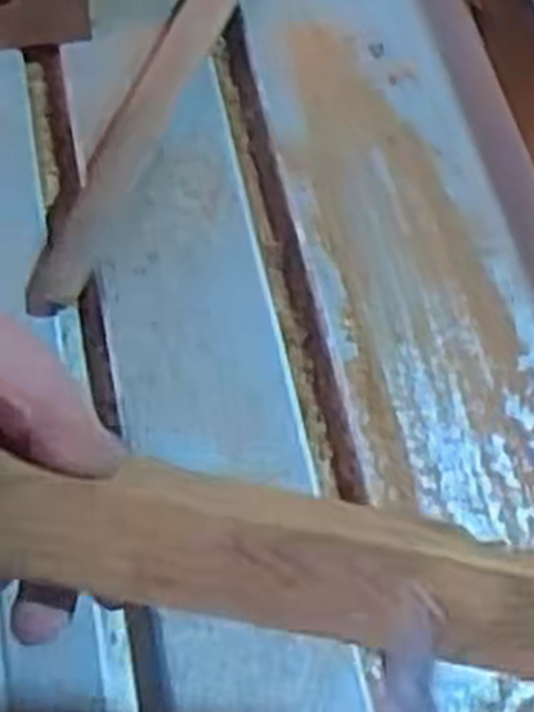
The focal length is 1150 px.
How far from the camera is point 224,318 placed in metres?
0.587

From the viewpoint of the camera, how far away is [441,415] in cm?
56.9

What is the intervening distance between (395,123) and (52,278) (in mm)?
215

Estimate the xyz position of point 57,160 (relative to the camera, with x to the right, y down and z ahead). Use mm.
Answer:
(-116, -108, 625)

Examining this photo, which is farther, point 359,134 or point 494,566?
point 359,134

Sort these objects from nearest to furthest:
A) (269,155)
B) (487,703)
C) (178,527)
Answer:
(178,527) → (487,703) → (269,155)

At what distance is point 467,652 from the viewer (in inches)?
15.67

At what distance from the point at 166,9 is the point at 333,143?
12.5cm

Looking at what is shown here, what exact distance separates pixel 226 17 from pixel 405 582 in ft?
1.291

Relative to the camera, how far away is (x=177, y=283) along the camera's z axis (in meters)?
0.591

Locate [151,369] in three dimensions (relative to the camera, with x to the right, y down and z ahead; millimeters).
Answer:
(-57, 6, 572)

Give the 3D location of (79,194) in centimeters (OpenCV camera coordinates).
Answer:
(-10.1, -8.7, 61.0)

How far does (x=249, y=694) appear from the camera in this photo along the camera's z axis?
0.513 m

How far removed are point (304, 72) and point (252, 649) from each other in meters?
0.318

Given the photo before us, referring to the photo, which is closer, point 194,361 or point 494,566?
point 494,566

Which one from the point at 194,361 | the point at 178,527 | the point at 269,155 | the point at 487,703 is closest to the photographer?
the point at 178,527

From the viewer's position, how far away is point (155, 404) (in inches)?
22.31

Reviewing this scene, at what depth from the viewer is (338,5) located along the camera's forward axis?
0.665 m

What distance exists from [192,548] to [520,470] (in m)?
0.239

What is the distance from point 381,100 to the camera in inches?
25.59

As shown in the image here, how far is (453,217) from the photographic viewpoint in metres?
0.628

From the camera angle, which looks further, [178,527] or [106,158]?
[106,158]

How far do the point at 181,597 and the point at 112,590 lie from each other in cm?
2.2
